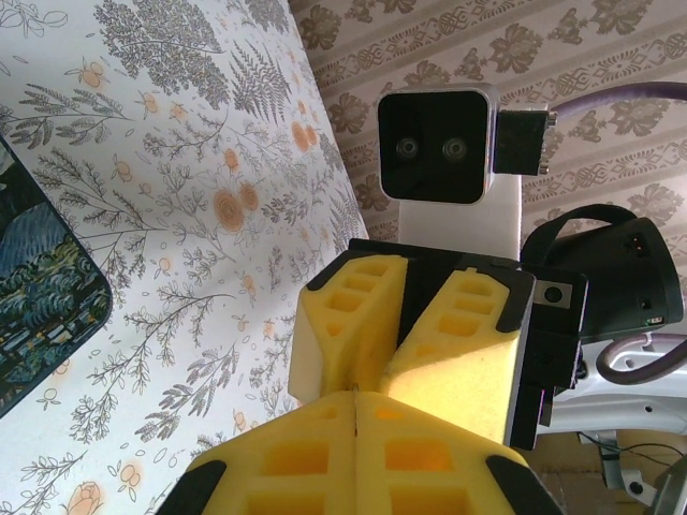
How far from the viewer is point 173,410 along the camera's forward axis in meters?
0.271

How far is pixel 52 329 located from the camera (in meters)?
0.142

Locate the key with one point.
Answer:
(354, 402)

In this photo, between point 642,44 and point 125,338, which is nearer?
point 125,338

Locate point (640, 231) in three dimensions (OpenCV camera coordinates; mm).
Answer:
(147, -14, 208)

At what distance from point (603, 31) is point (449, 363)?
668 millimetres

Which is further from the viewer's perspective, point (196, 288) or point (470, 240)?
point (196, 288)

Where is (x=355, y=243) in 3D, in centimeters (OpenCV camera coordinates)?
(0.4, -0.6, 17.7)

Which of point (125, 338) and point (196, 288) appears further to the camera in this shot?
point (196, 288)

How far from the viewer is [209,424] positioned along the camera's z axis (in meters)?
0.296

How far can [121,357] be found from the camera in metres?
0.246

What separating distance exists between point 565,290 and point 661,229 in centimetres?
61.6

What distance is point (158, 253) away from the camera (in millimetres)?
289

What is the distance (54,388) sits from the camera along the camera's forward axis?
208 millimetres

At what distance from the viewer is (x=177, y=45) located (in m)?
0.361

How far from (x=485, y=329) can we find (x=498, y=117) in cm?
8.2

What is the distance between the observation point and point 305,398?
10.6 cm

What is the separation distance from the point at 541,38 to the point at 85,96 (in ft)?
1.945
